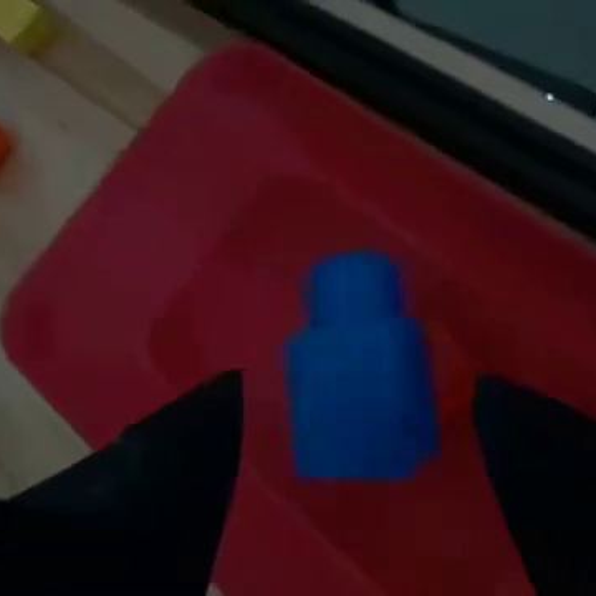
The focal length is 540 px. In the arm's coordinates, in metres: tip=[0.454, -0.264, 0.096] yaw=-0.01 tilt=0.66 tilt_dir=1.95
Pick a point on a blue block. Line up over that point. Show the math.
Blue block: at (356, 368)
Where the gripper would land: (382, 398)
Gap right in the image ≈ -0.006 m
Gap up in the image ≈ 0.007 m
Image right, in the arm's axes = (cos(yaw), sin(yaw)) = (cos(-0.01), sin(-0.01)) = (1.000, -0.010)
Image up, in the arm's axes = (-sin(yaw), cos(yaw)) = (0.010, 1.000)
Move = gap right × image right + gap up × image up = -0.006 × (1.000, -0.010) + 0.007 × (0.010, 1.000) = (-0.006, 0.007) m
Goal = tip + move = (0.454, -0.264) + (-0.006, 0.007) = (0.448, -0.257) m
Distance to move = √((-0.006)² + 0.007²) = 0.009 m
Lined up already (within 0.02 m)? 0.009 < 0.02, so yes
